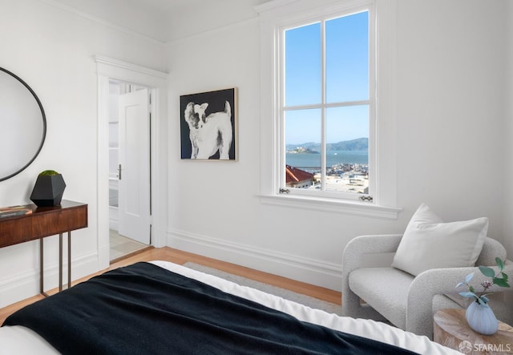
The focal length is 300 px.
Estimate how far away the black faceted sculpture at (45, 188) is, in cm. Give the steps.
Endpoints: (47, 170), (47, 207)
True size ≈ 30.1 cm
Size in the image = 207 - 170 = 37 px
Depth = focal length * true size / size in the image = 300 * 30.1 / 37 = 244.1 cm
